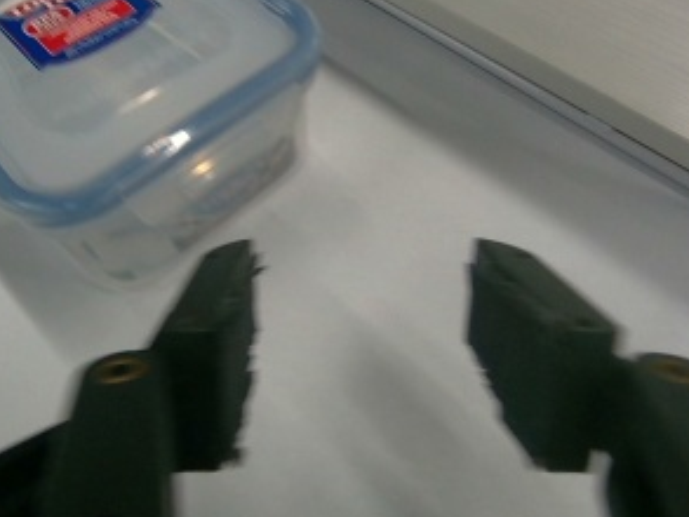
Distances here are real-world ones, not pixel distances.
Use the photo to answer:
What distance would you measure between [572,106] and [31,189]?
0.169m

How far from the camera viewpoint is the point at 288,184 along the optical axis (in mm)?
171

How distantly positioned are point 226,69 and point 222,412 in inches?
3.52

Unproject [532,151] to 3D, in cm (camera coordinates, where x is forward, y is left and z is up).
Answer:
(17.9, -6.5, 3.7)

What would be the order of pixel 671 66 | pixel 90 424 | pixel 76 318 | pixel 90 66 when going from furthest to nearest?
pixel 671 66 → pixel 76 318 → pixel 90 66 → pixel 90 424

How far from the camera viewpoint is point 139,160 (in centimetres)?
11.4

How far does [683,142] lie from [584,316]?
123 millimetres

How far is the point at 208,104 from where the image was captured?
121 mm

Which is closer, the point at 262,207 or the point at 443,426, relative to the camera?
the point at 443,426

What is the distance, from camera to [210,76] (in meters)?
0.125

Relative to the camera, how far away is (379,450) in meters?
0.131

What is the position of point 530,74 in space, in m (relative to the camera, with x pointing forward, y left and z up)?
(0.184, -0.066, 0.066)

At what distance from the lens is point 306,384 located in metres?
0.139

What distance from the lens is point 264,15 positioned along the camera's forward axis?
13.6 centimetres

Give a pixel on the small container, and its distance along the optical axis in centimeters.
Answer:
(78, 85), 12.2 centimeters

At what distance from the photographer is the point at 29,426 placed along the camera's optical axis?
0.131m

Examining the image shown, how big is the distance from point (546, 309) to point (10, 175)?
0.373ft

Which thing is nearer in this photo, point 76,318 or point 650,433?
point 650,433
